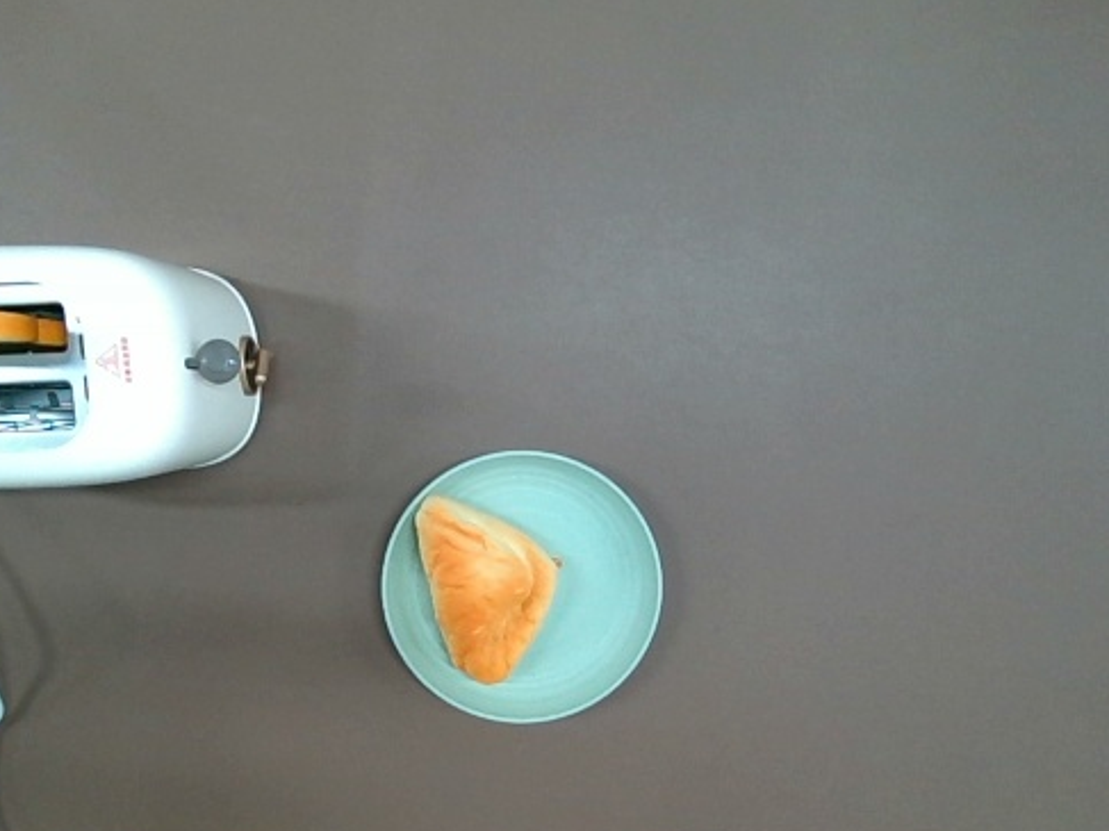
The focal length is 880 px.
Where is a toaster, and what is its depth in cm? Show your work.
Location: (149, 390)
Edge pixels: (25, 247), (25, 486)
Apparent size = 486 - 247 = 239 px
True size ≈ 12.9 cm
Distance = focal length × true size / apparent size = 880 × 12.9 / 239 = 47.5 cm
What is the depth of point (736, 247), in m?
0.604
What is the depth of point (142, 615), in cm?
66.1
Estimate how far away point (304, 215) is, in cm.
60.9
